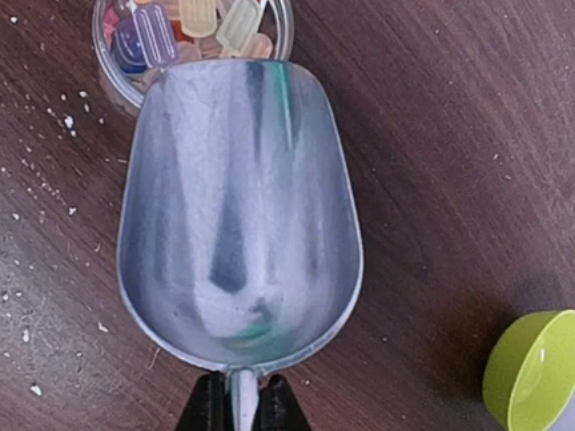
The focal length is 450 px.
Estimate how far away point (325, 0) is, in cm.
26.4
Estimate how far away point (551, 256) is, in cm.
33.5
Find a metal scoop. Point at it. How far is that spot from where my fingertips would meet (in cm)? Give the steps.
Where the fingertips would meet: pixel (243, 393), depth ≈ 9.2 cm
Metal scoop: pixel (238, 253), depth ≈ 9.8 cm
Ahead = object depth − fingertip depth = 9.8 − 9.2 = 0.6 cm
Right of the fingertips ≈ -0.1 cm
Down from the fingertips ≈ -3.2 cm
Total distance = √(ahead² + right² + down²) = √(0.6² + (-0.1)² + (-3.2)²) = 3.3 cm
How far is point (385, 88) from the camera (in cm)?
27.5
